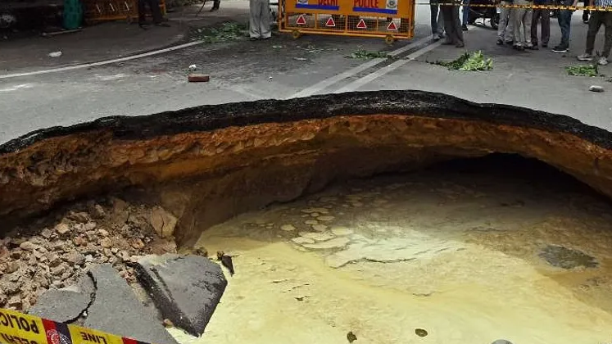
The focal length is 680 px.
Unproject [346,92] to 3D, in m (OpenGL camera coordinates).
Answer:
(0.45, 0.88, -7.63)

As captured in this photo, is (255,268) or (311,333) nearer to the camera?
(311,333)

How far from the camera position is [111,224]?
6.65 m

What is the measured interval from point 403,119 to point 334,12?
16.2 feet

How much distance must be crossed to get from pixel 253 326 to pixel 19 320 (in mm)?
2909

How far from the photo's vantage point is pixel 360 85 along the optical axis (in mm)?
8133

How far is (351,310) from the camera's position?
5853 mm

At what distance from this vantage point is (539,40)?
13109mm

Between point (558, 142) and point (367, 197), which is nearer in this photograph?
point (558, 142)

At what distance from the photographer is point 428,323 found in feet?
18.0

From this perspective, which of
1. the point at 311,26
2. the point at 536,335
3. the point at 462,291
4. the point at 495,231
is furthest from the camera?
the point at 311,26

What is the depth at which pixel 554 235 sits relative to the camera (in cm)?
742

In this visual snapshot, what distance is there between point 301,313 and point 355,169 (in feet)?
11.9

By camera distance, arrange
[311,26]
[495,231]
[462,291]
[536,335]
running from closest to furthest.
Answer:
[536,335]
[462,291]
[495,231]
[311,26]

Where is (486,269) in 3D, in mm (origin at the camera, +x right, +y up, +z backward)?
(1807, -973, -6727)

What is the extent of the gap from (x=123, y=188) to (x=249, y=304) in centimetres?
200

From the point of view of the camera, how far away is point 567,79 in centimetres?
893

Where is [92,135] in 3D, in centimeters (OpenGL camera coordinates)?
(-197, 34, -642)

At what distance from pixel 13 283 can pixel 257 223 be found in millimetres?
3339

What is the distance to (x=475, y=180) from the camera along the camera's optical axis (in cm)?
933

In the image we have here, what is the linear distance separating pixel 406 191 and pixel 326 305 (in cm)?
339

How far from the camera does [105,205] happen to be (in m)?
6.81
